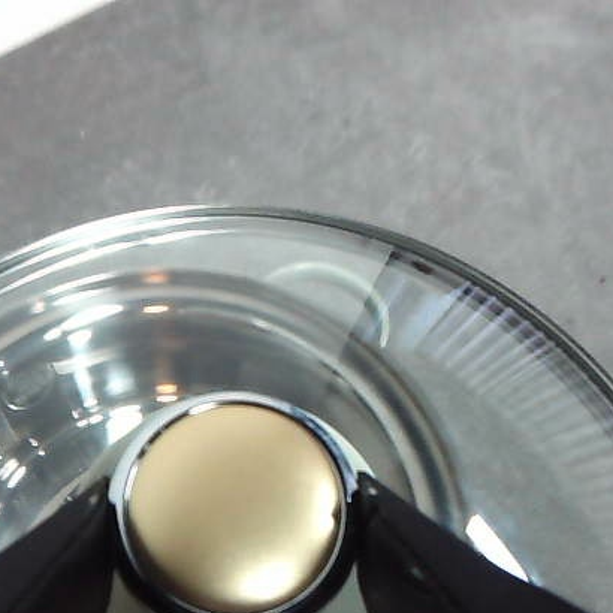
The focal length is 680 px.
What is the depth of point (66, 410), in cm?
20.9
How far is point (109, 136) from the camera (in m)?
0.569
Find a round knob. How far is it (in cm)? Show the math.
Pixel: (233, 509)
Edge pixels: (127, 509), (341, 509)
Apparent span = 341 - 127 = 214 px
Physical span ≈ 3.6 cm
Depth = focal length × physical span / apparent span = 680 × 3.6 / 214 = 11.4 cm
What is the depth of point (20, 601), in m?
0.085
